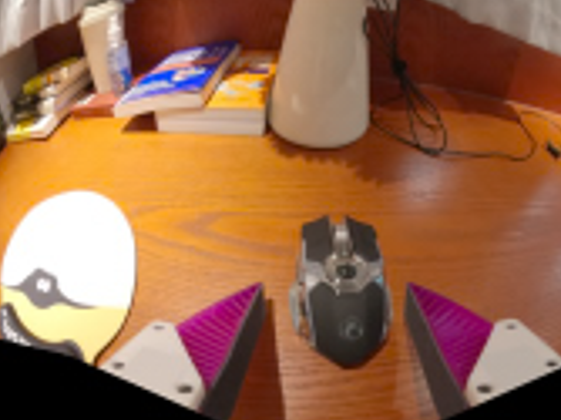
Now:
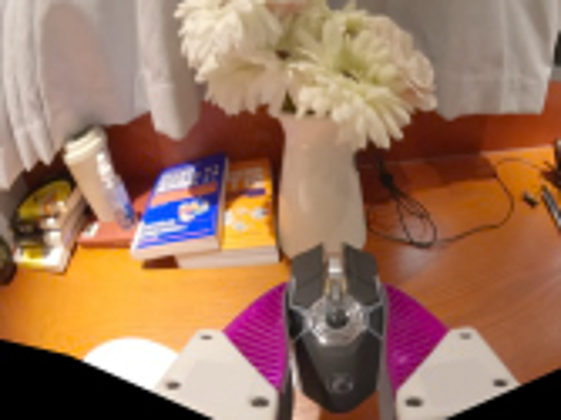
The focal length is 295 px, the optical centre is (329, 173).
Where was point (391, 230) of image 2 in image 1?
[398, 131]
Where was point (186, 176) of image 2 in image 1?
[193, 53]
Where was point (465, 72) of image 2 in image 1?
out of view
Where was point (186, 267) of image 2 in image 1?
[165, 129]
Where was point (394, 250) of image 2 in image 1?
[399, 149]
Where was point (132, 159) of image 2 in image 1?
[145, 40]
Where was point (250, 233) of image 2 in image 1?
[240, 99]
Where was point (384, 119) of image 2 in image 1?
out of view
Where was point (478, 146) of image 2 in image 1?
[504, 92]
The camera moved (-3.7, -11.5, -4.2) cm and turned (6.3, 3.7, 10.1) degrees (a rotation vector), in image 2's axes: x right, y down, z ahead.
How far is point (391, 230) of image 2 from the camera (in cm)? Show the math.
Match in image 1: (398, 131)
Lens distortion: small
With the camera's turn undone = (398, 131) rotated by (-6.3, -3.7, -10.1) degrees = (372, 154)
Shift in y = 154 − 230 = -76 px
Pixels from centre = 154 − 173 = -19 px
Depth = (focal length × move down − pixels from centre × move ahead) / shift = (295 × (-11.5) − (-19) × (-4.2)) / (-76) = (-3392.5 − 79.8) / (-76) = -3472.3 / (-76) = 45.7 cm
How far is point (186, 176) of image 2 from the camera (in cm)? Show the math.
Match in image 1: (193, 53)
Lens distortion: too large to triangulate
Estimated depth ≈ 47.5 cm
